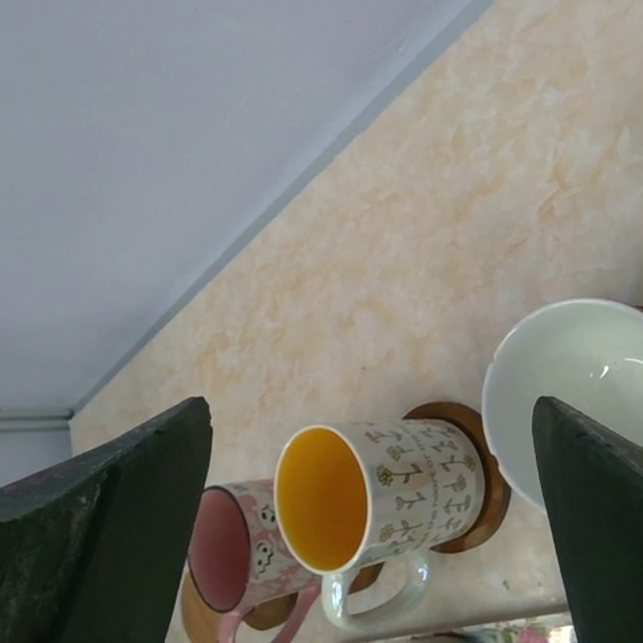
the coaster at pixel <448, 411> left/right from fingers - right 50 millimeters
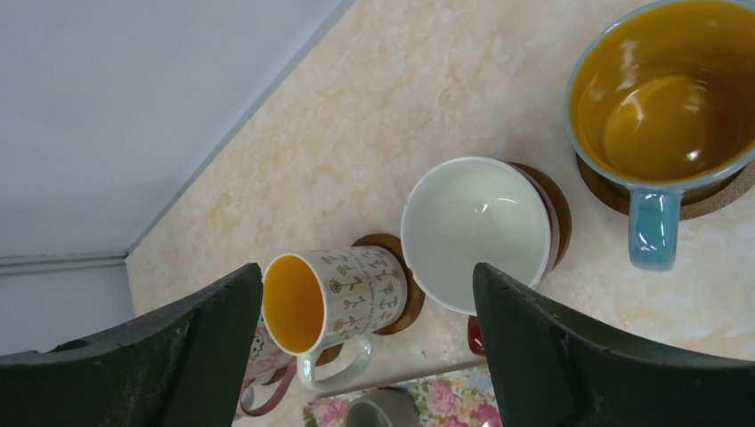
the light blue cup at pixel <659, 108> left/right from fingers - right 198 millimeters
